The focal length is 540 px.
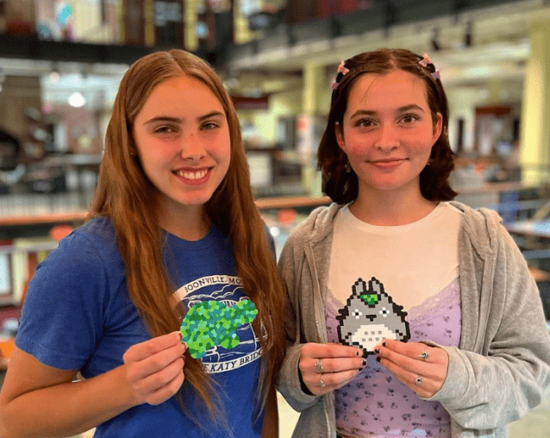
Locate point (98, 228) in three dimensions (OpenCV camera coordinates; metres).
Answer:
(-0.38, 0.02, 1.15)

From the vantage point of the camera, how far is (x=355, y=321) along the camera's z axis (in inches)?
49.2

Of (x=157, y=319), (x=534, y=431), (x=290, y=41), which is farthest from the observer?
(x=290, y=41)

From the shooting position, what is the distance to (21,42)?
11.0 m

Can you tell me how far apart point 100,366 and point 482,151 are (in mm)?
24119

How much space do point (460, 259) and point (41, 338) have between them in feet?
3.06

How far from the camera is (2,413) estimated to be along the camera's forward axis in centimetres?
109

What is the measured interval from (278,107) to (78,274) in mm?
19896

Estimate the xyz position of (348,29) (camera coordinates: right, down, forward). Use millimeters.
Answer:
(1462, -3754, 10722)

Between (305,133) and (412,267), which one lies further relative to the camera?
(305,133)

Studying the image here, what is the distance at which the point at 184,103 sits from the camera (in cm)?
115

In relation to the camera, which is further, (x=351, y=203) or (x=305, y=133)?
(x=305, y=133)

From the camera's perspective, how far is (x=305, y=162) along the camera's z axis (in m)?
15.7

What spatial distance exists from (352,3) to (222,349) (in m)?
12.6

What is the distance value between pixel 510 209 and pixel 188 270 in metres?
7.59

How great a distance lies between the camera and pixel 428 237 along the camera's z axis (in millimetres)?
1331

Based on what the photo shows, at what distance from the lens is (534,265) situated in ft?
23.1

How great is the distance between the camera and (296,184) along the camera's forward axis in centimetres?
1560

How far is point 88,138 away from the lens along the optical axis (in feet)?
75.9

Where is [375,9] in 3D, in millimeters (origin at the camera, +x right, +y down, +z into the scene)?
(1846, -3842, 9934)

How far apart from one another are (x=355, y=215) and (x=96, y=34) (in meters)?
16.3

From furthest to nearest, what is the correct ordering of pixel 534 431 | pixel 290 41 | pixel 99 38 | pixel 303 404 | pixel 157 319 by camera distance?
pixel 99 38 > pixel 290 41 > pixel 534 431 > pixel 303 404 > pixel 157 319

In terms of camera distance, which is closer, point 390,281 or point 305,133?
point 390,281
